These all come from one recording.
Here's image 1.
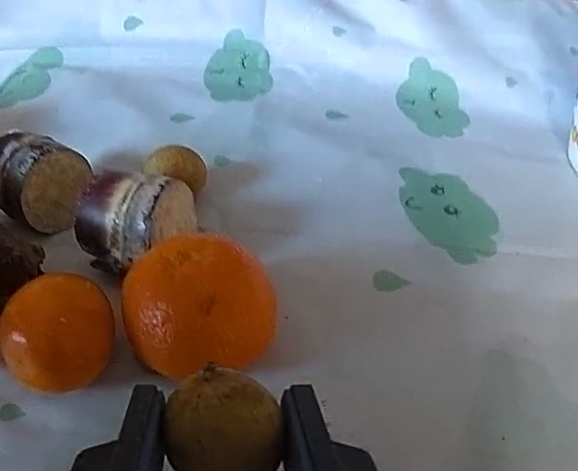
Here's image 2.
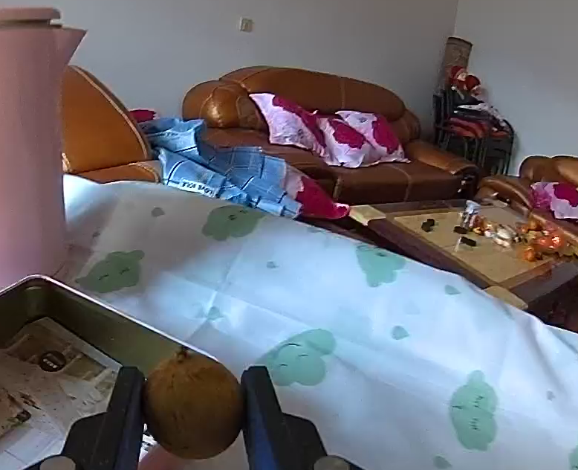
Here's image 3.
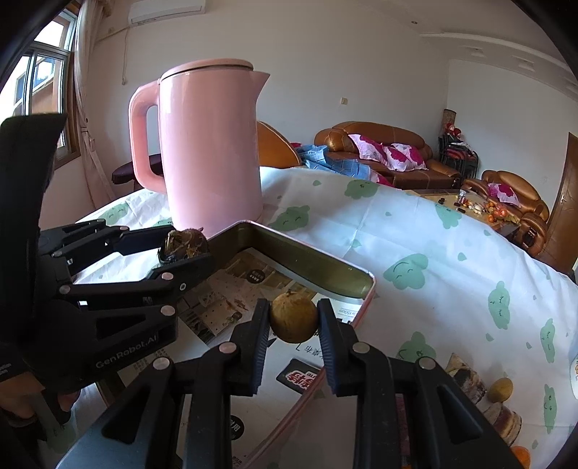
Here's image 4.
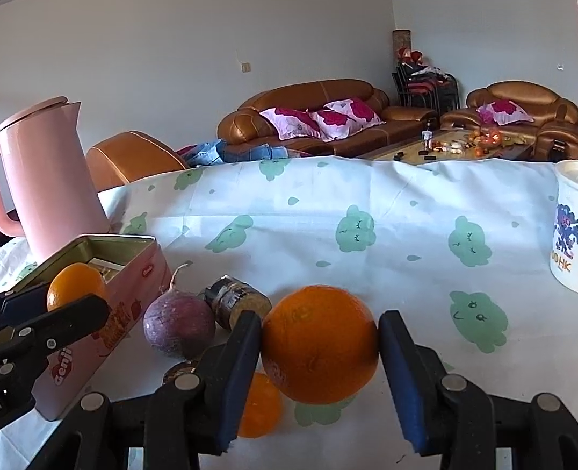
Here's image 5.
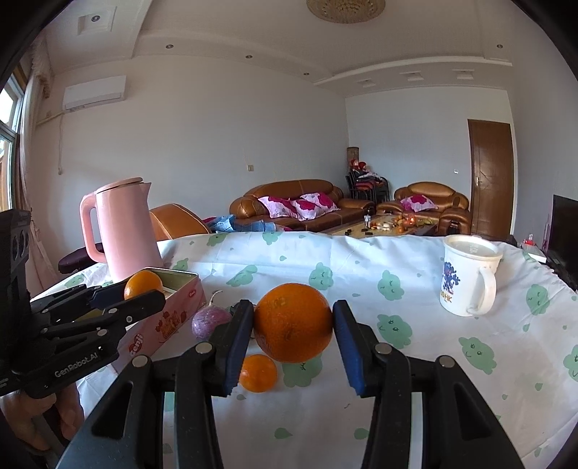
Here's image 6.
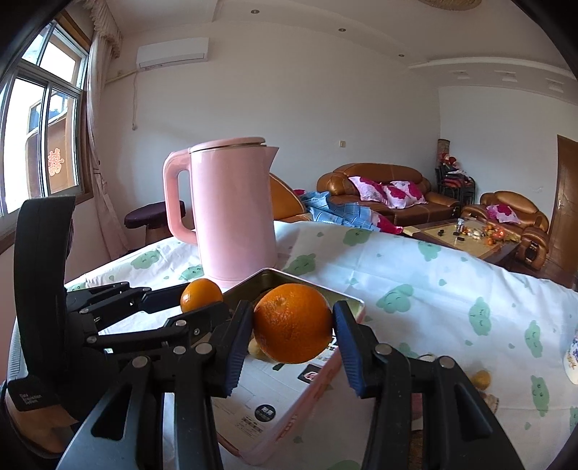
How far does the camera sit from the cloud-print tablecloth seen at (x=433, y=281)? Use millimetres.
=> 294 millimeters
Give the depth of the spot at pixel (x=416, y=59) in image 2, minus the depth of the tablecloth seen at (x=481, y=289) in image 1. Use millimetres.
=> 3704 millimeters
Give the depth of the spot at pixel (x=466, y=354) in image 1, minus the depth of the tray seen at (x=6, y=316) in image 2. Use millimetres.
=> -78 millimeters
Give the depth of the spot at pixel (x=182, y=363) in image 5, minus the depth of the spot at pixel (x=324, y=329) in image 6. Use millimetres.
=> -44 millimeters
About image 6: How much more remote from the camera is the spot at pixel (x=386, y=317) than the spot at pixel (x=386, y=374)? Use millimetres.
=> 210 millimeters
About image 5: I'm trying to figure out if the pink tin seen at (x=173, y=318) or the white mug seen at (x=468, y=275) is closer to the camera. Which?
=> the white mug
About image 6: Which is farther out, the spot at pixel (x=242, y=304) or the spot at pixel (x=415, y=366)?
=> the spot at pixel (x=242, y=304)
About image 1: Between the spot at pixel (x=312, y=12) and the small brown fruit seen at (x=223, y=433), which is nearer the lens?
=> the small brown fruit seen at (x=223, y=433)
